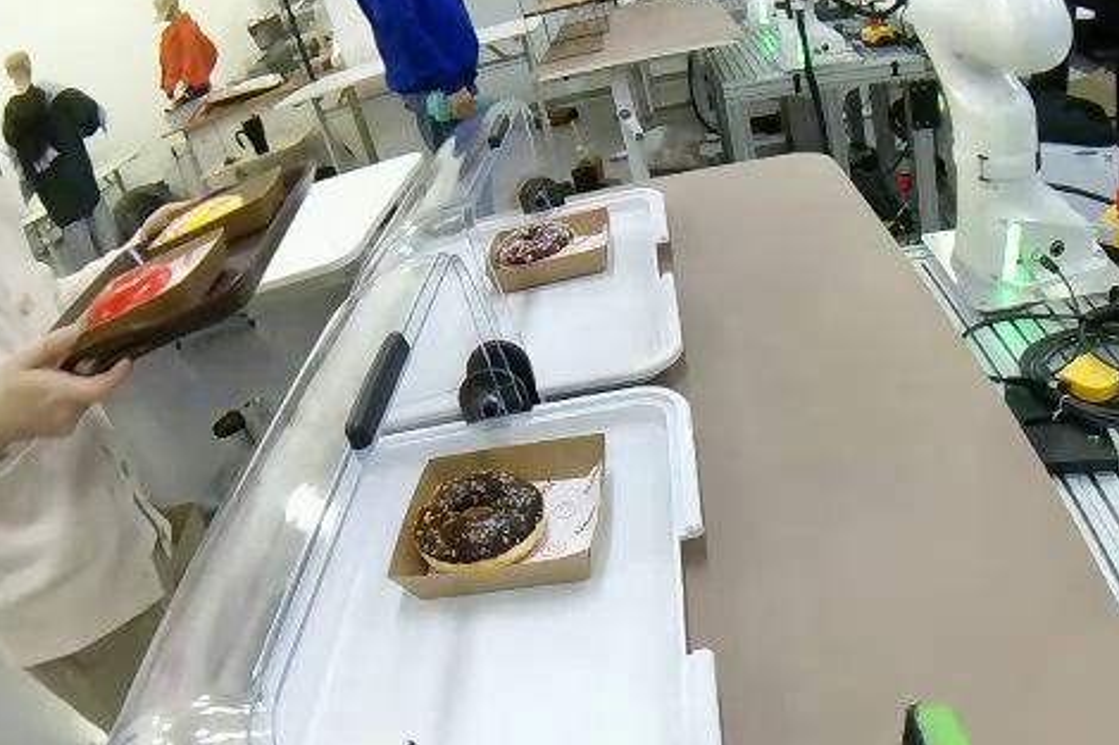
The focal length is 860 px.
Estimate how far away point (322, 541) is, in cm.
36.7
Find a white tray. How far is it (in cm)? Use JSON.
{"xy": [555, 708], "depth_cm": 48.3}
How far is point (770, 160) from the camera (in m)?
1.110
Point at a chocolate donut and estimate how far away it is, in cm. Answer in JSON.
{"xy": [482, 520], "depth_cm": 58.8}
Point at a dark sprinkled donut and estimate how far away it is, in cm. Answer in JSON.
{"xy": [534, 243], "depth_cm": 93.9}
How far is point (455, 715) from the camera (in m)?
0.494
